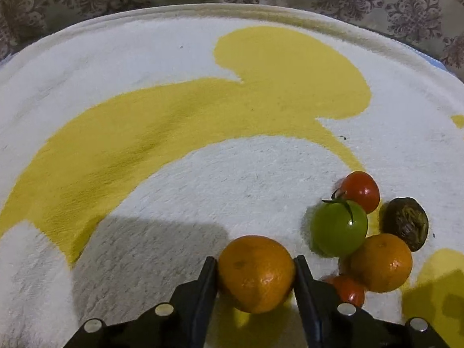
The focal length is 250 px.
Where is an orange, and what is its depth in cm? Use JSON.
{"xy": [256, 271], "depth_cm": 10.5}
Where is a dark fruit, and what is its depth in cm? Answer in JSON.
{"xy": [405, 218], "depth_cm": 14.6}
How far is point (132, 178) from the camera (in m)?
0.134
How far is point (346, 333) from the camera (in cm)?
6.8
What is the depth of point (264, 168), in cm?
15.6
